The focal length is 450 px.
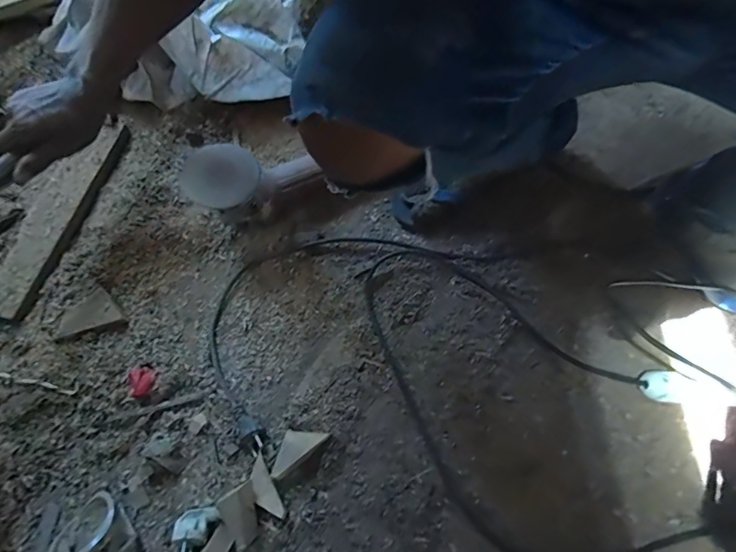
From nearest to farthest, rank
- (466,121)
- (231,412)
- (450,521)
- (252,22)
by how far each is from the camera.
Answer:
(466,121)
(450,521)
(231,412)
(252,22)

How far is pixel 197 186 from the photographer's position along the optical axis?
1.793ft

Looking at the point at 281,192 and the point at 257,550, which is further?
the point at 281,192

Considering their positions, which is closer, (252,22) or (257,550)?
(257,550)

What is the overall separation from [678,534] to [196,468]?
0.53m

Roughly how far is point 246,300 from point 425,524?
1.143ft

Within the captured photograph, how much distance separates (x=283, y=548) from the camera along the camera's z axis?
1.594 feet

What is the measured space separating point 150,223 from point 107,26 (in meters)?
0.26

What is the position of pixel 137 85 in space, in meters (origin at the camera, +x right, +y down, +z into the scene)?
(-0.349, -0.288, 0.679)

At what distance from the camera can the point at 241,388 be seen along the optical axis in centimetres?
56.0

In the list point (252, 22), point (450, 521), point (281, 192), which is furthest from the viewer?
point (252, 22)

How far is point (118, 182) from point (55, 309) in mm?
206

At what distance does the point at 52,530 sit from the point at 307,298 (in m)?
0.38

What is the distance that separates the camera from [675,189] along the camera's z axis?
0.56m

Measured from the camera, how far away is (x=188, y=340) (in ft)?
1.91

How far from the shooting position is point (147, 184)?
0.67 meters

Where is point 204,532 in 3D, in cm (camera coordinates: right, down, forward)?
(-17.4, 27.5, 48.0)

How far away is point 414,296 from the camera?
59.7 cm

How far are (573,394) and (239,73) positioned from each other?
0.63m

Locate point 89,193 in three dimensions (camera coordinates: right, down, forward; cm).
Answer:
(-40.3, -11.9, 65.0)

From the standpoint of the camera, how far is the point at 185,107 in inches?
28.76

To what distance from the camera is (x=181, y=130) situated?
710 millimetres

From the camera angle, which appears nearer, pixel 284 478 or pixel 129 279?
pixel 284 478
